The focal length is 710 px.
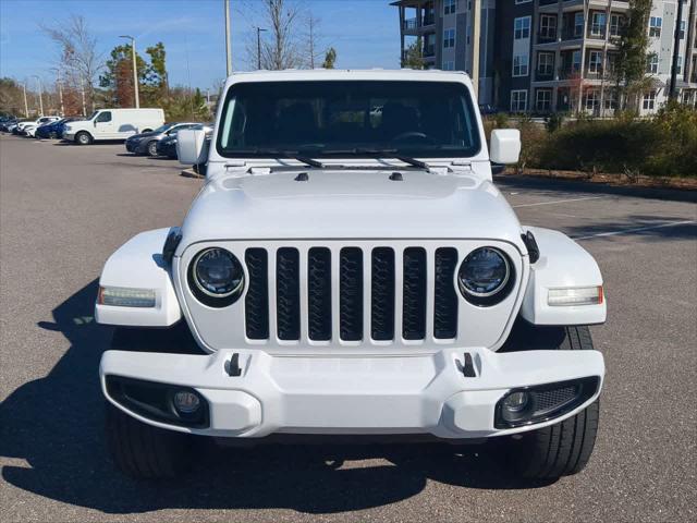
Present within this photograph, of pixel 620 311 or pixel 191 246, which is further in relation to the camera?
pixel 620 311

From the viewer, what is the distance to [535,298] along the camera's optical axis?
3008 millimetres

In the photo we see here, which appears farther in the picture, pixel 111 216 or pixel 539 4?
pixel 539 4

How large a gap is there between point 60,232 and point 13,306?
15.1ft

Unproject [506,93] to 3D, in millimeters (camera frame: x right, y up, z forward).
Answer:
(13903, 14762, 62094)

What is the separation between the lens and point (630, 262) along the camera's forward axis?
8.71 meters

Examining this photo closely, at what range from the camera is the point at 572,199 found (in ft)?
49.4

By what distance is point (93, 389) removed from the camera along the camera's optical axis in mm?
4746

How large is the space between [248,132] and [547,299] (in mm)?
2293

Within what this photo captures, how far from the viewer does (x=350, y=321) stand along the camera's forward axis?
117 inches

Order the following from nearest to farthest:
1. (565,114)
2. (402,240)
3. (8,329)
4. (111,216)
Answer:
(402,240), (8,329), (111,216), (565,114)

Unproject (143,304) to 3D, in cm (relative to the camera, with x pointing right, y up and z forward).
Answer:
(-88, -18, 302)

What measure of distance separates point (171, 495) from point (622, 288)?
551 cm

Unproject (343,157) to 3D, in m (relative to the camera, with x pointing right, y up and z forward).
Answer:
(-0.03, 0.63, 4.29)

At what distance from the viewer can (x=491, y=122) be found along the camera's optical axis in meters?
22.7

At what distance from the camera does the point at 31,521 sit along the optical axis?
3201mm

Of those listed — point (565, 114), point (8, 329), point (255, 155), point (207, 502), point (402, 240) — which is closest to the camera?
point (402, 240)

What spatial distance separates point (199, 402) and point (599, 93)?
198ft

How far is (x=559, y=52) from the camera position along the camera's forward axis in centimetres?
5778

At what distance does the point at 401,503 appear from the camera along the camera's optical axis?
338 cm

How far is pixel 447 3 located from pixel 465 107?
63028 mm

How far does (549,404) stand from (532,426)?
0.40 feet

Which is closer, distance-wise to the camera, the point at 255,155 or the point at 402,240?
the point at 402,240
